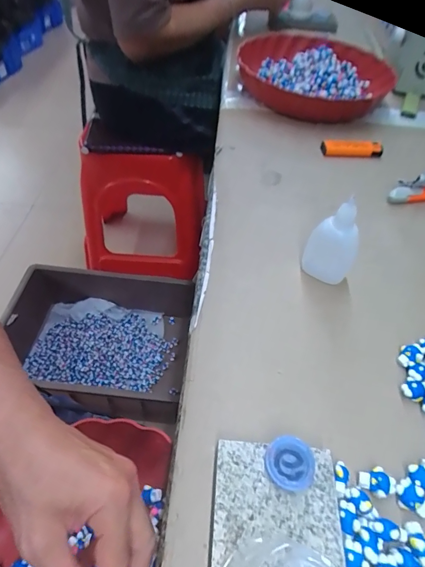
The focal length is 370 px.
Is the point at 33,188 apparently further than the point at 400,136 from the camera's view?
Yes

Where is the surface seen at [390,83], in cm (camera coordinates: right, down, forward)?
(30.1, -33.9, 63.4)

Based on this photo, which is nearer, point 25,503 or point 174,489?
point 25,503

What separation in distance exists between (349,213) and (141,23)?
21.62 inches

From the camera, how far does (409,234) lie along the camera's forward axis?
1.300 feet

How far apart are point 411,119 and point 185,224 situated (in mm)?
566

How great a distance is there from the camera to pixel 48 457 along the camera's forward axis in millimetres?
218

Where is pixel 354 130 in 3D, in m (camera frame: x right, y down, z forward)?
(0.213, -0.229, 0.559)

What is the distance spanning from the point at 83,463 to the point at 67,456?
0.033 feet

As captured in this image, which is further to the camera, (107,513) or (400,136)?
(400,136)

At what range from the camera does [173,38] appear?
0.83 metres

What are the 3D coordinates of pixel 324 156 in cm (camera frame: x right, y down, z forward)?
(15.2, -17.2, 50.7)

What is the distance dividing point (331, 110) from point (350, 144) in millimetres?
55

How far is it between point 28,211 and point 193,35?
4.534ft

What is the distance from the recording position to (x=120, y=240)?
1.46 meters

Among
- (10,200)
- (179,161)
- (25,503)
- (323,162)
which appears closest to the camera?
(25,503)

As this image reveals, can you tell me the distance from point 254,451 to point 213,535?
0.173 feet

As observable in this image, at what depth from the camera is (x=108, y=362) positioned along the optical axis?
1027 millimetres

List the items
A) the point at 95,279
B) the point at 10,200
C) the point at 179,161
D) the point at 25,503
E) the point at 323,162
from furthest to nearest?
the point at 10,200
the point at 95,279
the point at 179,161
the point at 323,162
the point at 25,503

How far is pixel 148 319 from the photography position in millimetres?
1142

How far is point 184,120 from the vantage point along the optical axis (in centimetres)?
80.7

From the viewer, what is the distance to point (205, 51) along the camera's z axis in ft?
2.65

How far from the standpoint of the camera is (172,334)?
1.14 meters
